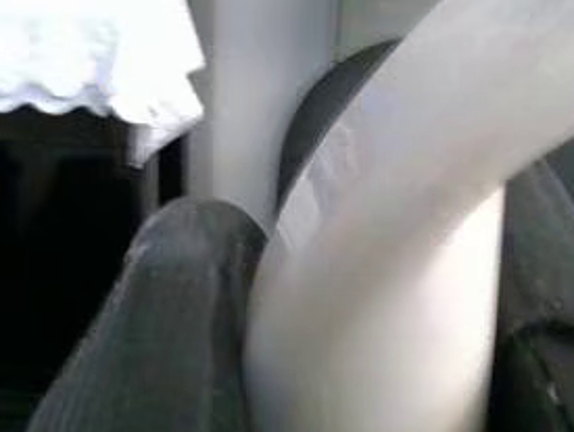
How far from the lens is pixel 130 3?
83.3 centimetres

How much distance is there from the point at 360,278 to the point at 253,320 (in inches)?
0.43

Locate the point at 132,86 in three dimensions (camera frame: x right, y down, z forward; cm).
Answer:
(-15.2, -12.6, 81.4)

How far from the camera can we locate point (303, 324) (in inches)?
2.47

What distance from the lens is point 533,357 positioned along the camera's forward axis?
0.066 metres

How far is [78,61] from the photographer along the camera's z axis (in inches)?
32.57

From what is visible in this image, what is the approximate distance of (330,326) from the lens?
6.2 centimetres

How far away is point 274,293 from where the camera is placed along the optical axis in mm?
64

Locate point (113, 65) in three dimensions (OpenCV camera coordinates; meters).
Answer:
(-0.174, -0.150, 0.829)

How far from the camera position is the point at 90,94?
0.834 metres

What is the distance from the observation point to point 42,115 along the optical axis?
33.52 inches

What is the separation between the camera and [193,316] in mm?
69

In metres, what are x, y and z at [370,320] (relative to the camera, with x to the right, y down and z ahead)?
(0.006, 0.007, 0.061)
